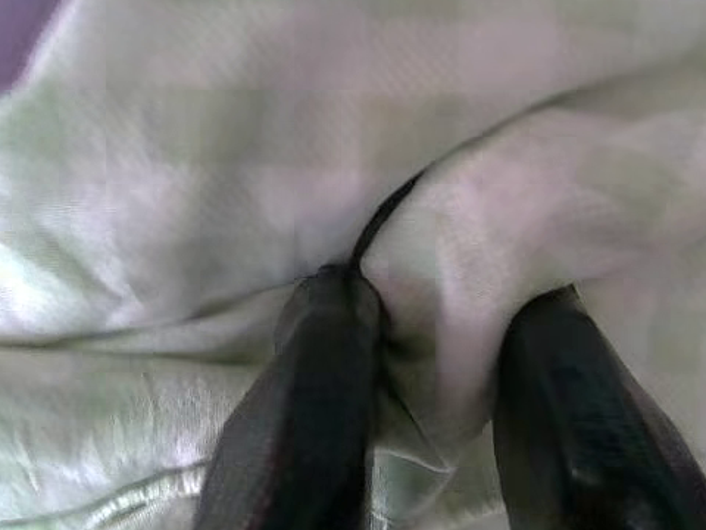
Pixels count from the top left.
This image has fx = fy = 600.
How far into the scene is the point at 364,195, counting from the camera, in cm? I'd estimate 8 cm.
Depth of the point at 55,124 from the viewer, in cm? It's roughly 7 cm from the lens.
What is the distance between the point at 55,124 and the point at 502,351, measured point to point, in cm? About 6 cm.
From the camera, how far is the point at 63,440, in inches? Estimated at 4 in.
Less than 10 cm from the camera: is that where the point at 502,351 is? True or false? True.
